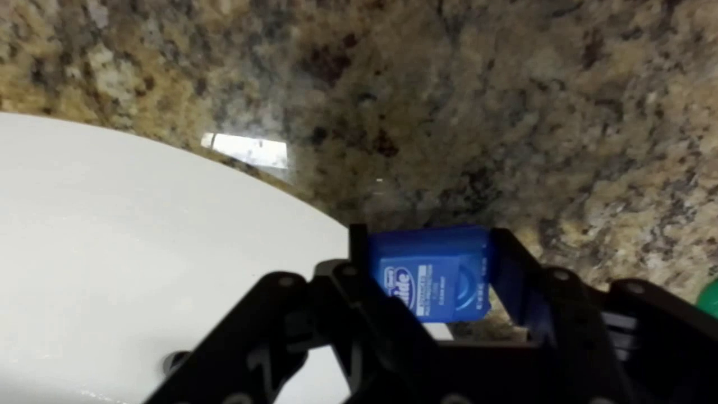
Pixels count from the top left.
Comparing the point at column 45, row 83 with the point at column 352, row 271, the object at greater depth is the point at column 45, row 83.
Between the point at column 619, row 42 and the point at column 265, row 270, the one closer to the camera is the point at column 619, row 42.
In camera coordinates, the point at column 391, row 59 has a depth of 144 mm.
The estimated depth of the point at column 502, row 310 from the camera is 194 mm.
